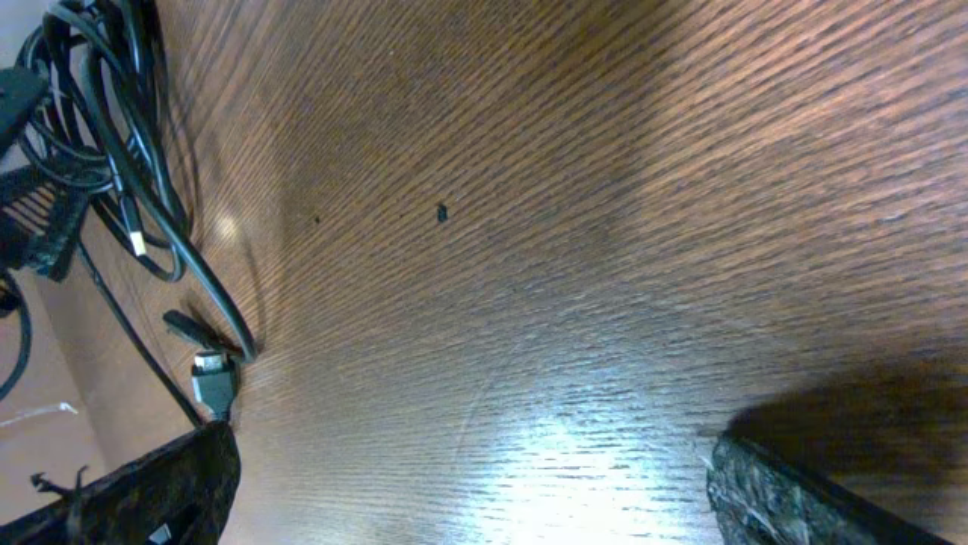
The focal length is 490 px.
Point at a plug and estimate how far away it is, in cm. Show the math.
Location: (214, 370)
Edge pixels: (192, 386), (236, 386)
Size in the image = 236 - 192 = 44 px
Actual size ≈ 2.5 cm
Depth = focal length * actual size / size in the image = 490 * 2.5 / 44 = 27.8 cm
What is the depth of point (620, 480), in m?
0.12
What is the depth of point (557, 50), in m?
0.10
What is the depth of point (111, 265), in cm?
40.9
